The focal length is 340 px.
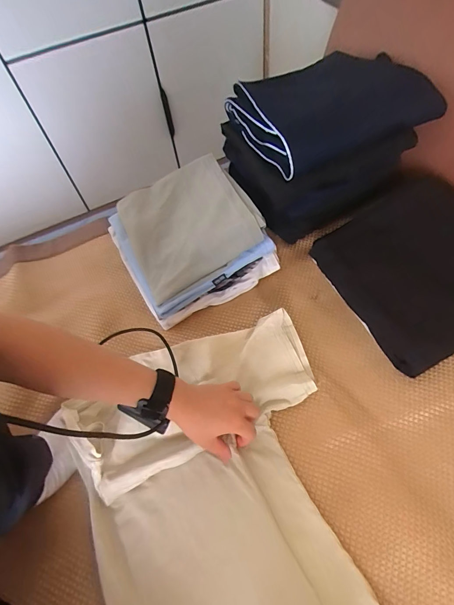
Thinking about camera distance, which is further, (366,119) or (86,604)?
(366,119)

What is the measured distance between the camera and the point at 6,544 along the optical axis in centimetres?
46.2

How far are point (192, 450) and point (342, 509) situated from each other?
199 mm

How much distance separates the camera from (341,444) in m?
0.447

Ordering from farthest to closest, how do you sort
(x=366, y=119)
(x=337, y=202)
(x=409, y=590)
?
1. (x=337, y=202)
2. (x=366, y=119)
3. (x=409, y=590)

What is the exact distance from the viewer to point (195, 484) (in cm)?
43.5

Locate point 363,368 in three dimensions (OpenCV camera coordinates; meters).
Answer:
(0.204, 0.099, 0.503)

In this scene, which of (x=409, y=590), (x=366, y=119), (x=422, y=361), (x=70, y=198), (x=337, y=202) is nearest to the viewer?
(x=409, y=590)

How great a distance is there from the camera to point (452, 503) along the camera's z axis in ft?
1.327

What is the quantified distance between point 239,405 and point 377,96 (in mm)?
509

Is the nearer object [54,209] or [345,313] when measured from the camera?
[345,313]

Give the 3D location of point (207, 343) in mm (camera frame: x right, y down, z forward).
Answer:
(-31, 66, 535)

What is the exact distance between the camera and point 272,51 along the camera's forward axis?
108.4 centimetres

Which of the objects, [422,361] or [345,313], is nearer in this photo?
[422,361]

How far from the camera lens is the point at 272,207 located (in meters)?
0.565

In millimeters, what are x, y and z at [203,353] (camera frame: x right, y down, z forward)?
(-37, 80, 528)

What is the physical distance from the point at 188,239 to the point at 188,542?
16.84 inches

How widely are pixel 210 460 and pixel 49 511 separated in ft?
0.802

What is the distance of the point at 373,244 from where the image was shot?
523mm

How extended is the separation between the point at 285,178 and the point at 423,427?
405 millimetres

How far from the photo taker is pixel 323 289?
1.899 ft

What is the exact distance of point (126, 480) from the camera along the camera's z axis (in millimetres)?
432

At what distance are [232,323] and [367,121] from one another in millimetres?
375
